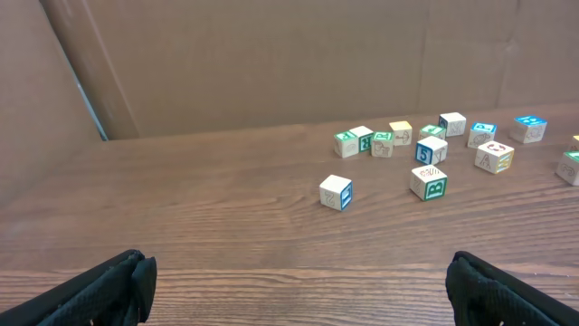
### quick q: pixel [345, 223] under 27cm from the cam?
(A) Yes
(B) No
B

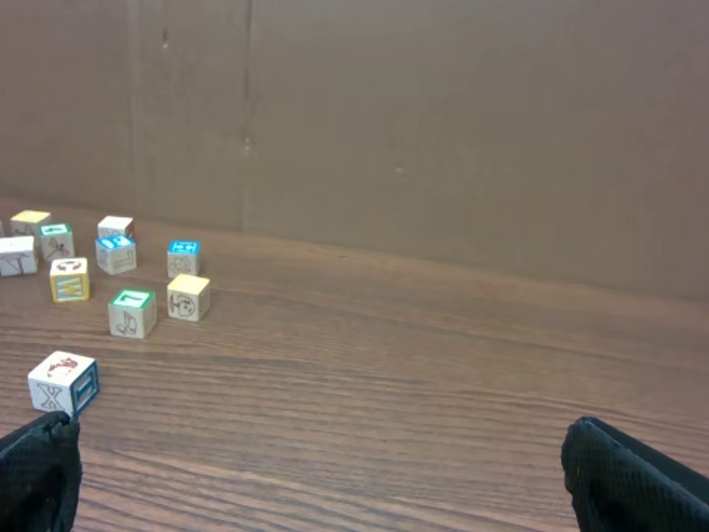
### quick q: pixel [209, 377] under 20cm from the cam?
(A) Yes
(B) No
B

